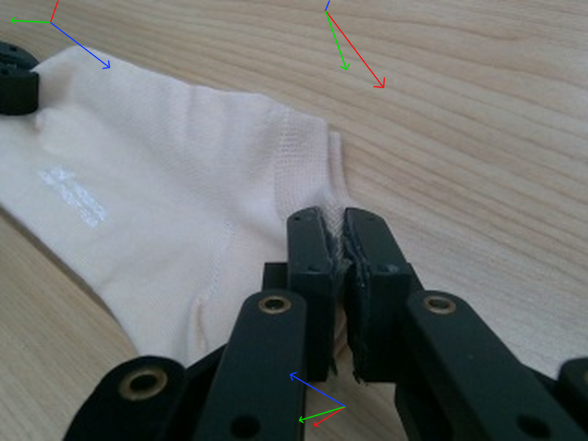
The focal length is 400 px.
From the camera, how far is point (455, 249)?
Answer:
11.8 centimetres.
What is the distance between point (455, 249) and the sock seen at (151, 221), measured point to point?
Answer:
10.0 centimetres.
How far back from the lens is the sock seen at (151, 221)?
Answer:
13.9 centimetres.
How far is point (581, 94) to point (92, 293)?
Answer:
17.6 centimetres.
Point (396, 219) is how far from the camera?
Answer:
12.7 centimetres.
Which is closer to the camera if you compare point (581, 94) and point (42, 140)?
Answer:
Point (581, 94).
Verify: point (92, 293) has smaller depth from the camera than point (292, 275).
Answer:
No.
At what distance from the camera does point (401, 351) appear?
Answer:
7.6 centimetres.
